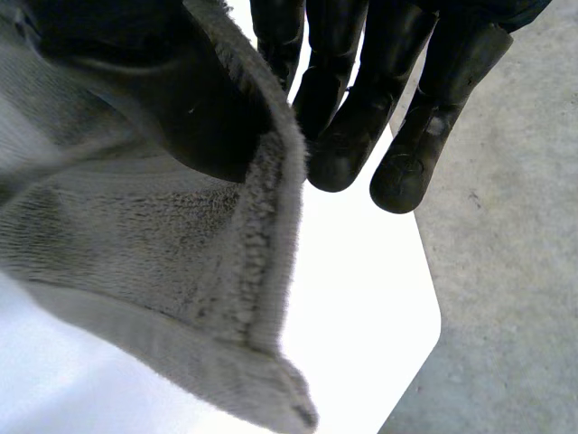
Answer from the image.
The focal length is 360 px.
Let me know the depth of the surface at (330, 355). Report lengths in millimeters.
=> 415 millimeters
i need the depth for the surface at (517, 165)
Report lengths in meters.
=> 0.539 meters
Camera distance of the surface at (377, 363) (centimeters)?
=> 48.4 centimeters
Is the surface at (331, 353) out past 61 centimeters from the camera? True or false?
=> false
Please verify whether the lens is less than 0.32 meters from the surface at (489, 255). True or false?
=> false
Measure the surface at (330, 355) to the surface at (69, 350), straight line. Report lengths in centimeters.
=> 27.7 centimeters
